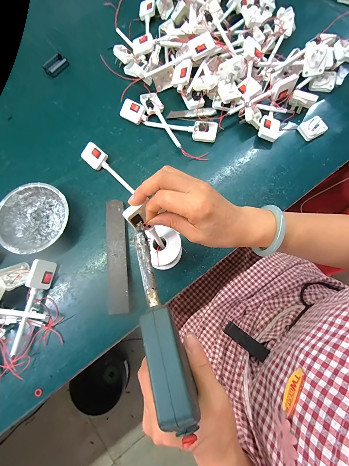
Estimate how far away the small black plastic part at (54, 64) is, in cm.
51.4
